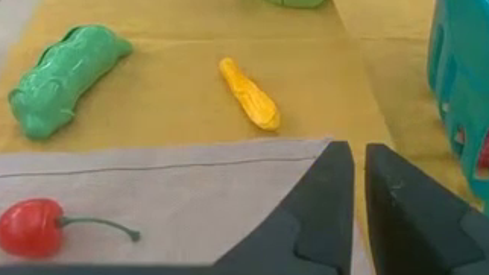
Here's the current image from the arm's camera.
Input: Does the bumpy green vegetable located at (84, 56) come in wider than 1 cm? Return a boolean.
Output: True
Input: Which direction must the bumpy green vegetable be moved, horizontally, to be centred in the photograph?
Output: right
